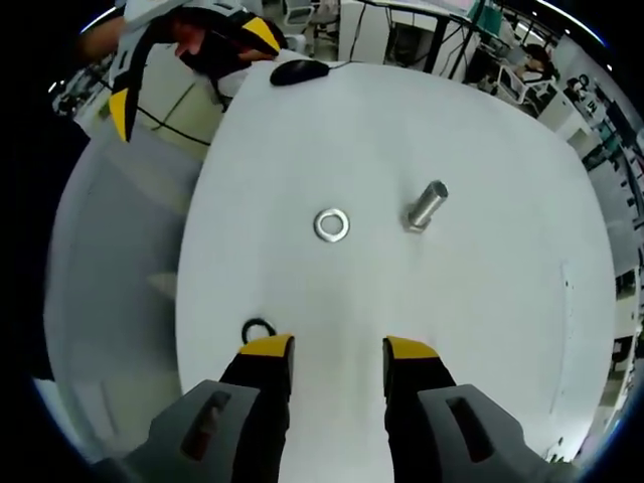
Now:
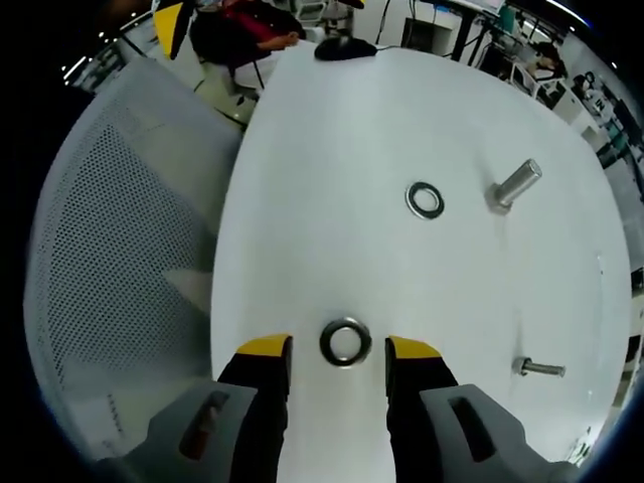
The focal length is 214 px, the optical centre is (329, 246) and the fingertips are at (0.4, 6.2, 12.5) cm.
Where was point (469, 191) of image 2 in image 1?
[381, 213]
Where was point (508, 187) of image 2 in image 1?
[417, 210]
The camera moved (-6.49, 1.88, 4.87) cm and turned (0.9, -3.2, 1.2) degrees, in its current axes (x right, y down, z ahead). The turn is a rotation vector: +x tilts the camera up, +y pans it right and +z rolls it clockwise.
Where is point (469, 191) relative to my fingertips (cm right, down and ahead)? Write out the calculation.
In image 1: (381, 213)
Lens distortion: too large to triangulate
Depth by eye ≈ 16.5 cm
Right of the camera ≈ 13.1 cm
Down from the camera ≈ -5.1 cm
From the fingertips = (right, down, depth) - fingertips = (13.1, -5.1, 16.5) - (0.4, 6.2, 12.5) = (12.7, -11.3, 4.0) cm
Between the fingers? no
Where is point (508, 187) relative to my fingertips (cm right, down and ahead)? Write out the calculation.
In image 1: (417, 210)
Lens distortion: too large to triangulate
Depth by eye ≈ 13.3 cm
Right of the camera ≈ 15.7 cm
Down from the camera ≈ -5.1 cm
From the fingertips = (right, down, depth) - fingertips = (15.7, -5.1, 13.3) - (0.4, 6.2, 12.5) = (15.3, -11.3, 0.8) cm
Between the fingers? no
